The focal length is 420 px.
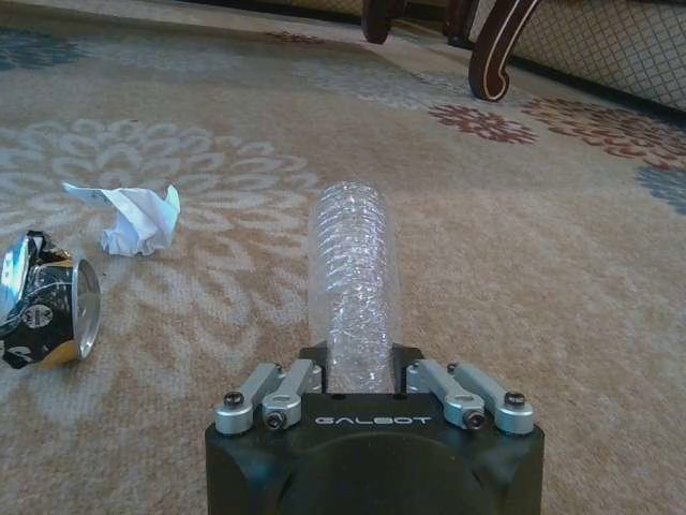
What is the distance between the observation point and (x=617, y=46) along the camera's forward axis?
1.178 m

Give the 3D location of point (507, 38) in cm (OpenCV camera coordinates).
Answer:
(37.9, -49.2, 92.0)

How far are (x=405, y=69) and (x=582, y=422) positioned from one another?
1.112m

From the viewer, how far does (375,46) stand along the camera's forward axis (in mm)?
1445

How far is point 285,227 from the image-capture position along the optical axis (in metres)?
0.384

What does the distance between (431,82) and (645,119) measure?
1.953ft

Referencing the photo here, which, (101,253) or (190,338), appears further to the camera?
(101,253)

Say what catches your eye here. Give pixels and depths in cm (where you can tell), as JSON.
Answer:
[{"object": "can", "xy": [49, 302], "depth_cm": 20.1}, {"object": "carpet", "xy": [515, 215], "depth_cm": 48.4}, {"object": "tissue", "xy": [138, 217], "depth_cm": 30.4}, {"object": "ribbed bottle", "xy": [352, 275]}]

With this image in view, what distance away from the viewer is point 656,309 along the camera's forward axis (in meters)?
0.368

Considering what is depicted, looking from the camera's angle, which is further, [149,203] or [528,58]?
[528,58]

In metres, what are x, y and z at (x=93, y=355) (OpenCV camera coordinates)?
(-0.139, 0.055, 0.239)

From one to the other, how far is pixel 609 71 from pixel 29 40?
1448 millimetres

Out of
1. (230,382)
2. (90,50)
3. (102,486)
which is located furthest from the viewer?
(90,50)

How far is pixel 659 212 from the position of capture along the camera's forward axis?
0.562 m

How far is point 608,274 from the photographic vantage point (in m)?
0.404

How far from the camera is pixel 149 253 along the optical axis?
1.043 ft

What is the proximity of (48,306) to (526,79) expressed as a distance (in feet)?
4.946

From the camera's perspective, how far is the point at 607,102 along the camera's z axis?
1.243 metres
